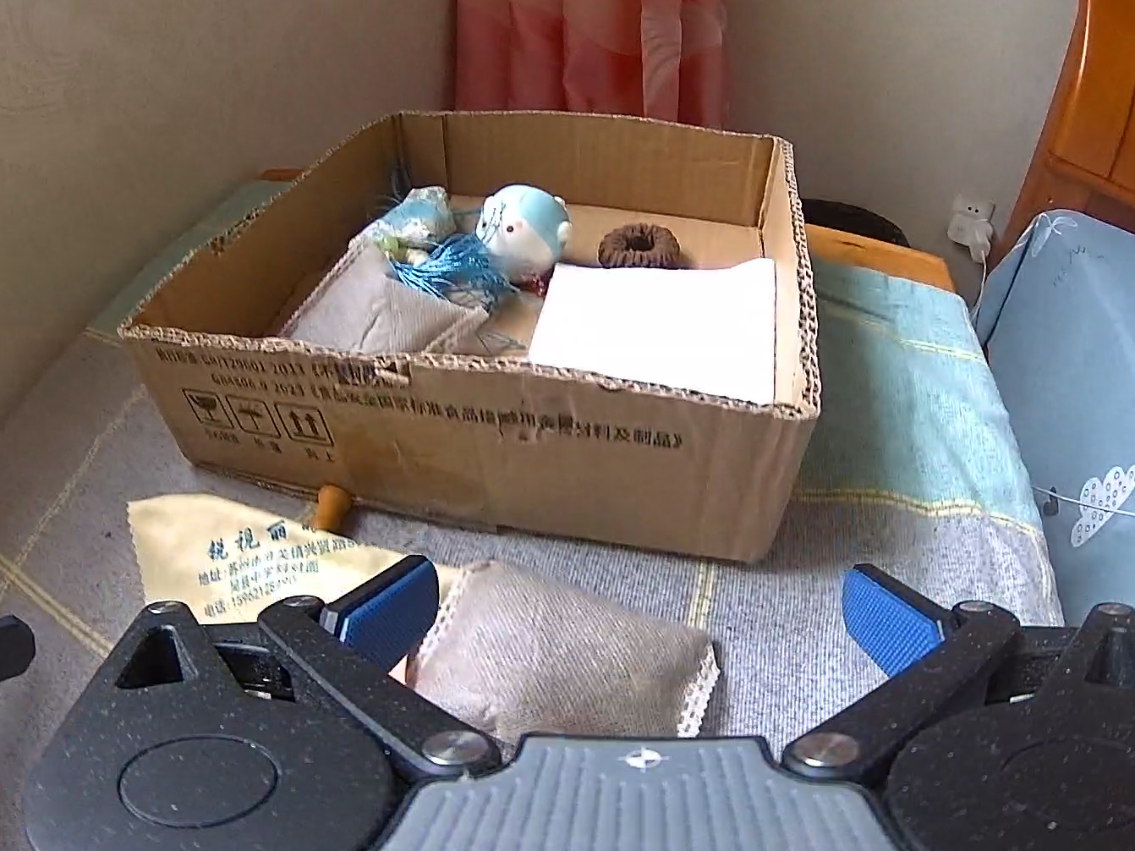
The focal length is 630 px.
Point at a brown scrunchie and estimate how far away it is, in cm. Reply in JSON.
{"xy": [633, 245], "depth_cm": 32.8}
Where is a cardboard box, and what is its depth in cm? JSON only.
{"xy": [431, 436], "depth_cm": 18.6}
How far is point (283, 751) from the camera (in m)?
0.054
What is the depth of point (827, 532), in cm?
23.2
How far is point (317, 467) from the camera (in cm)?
20.8
